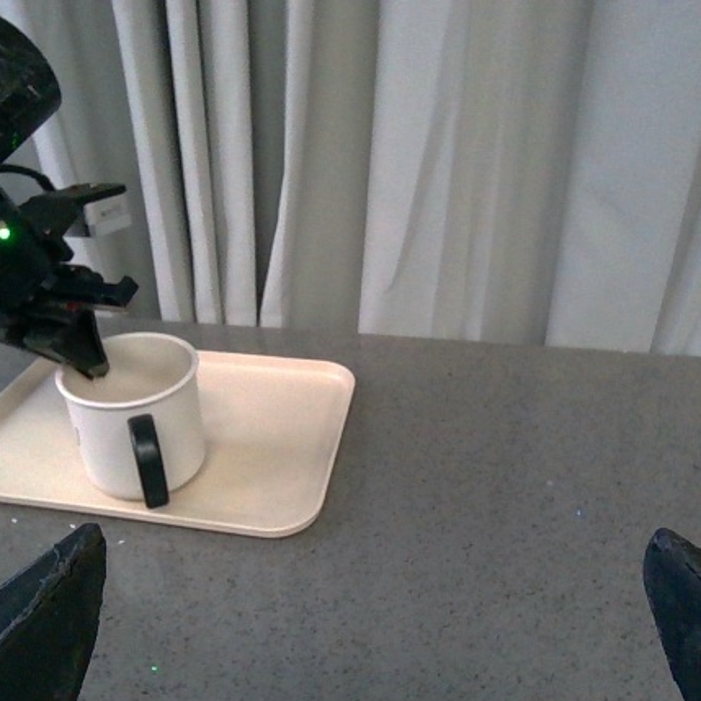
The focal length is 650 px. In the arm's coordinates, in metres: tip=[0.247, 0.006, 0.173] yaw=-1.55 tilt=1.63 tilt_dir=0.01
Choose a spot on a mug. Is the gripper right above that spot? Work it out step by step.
Mug: at (134, 417)
Going straight down, the gripper lands: below the image
Offset right in the image ≈ -0.129 m
Offset up in the image ≈ 0.284 m
Image right, in the arm's axes = (cos(yaw), sin(yaw)) = (cos(-1.55), sin(-1.55)) = (0.021, -1.000)
Image up, in the arm's axes = (-sin(yaw), cos(yaw)) = (1.000, 0.021)
Move = offset right × image right + offset up × image up = -0.129 × (0.021, -1.000) + 0.284 × (1.000, 0.021) = (0.281, 0.135) m
Goal = tip + move = (0.247, 0.006) + (0.281, 0.135) = (0.528, 0.141) m
Length of the move = √(0.281² + 0.135²) = 0.312 m
Lined up (within 0.02 m)? 0.312 ≥ 0.02, so no
